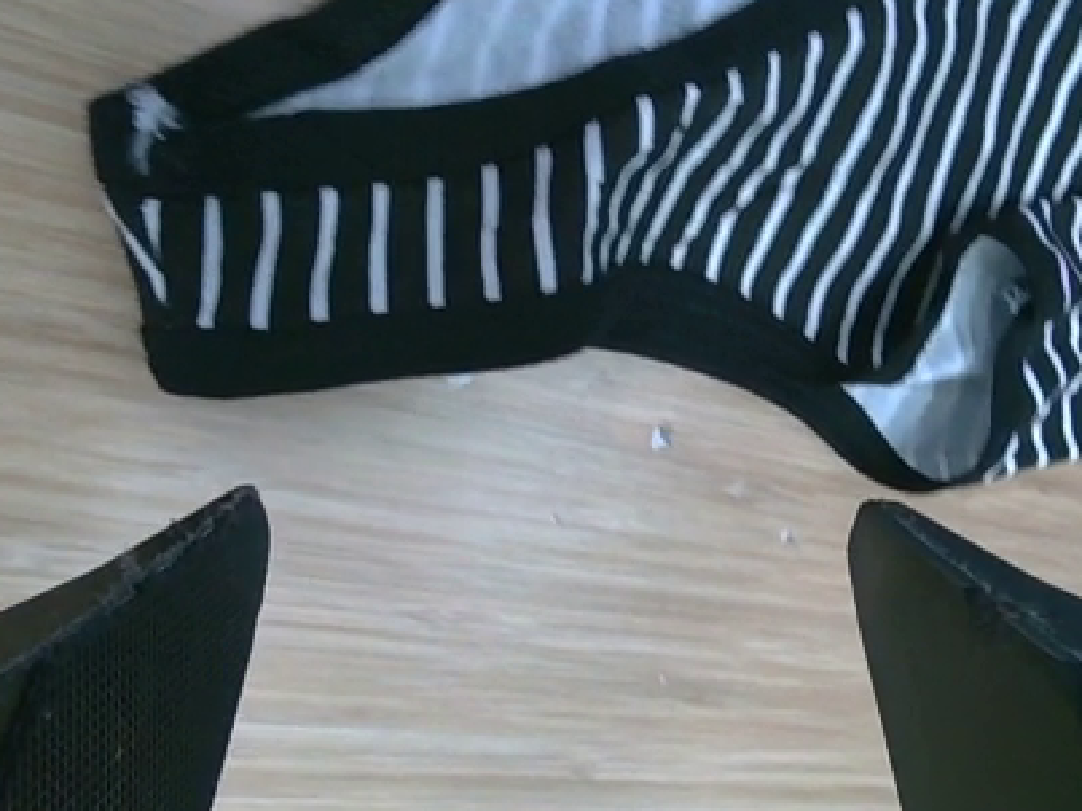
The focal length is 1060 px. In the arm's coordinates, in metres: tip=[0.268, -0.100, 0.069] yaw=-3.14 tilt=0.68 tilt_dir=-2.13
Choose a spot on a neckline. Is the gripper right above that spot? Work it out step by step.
Neckline: at (304, 149)
Going straight down, the gripper lands at: (447, 400)
Offset right in the image ≈ -0.024 m
Offset up in the image ≈ 0.048 m
Image right, in the arm's axes = (cos(yaw), sin(yaw)) = (cos(-3.14), sin(-3.14)) = (-1.000, -0.002)
Image up, in the arm's axes = (-sin(yaw), cos(yaw)) = (0.002, -1.000)
Move = offset right * image right + offset up * image up = -0.024 * (-1.000, -0.002) + 0.048 * (0.002, -1.000) = (0.024, -0.048) m
Goal = tip + move = (0.268, -0.100) + (0.024, -0.048) = (0.292, -0.148) m
Distance to move = sqrt(0.024^2 + (-0.048)^2) = 0.054 m
Lined up (within 0.02 m)? 0.054 >= 0.02, so no
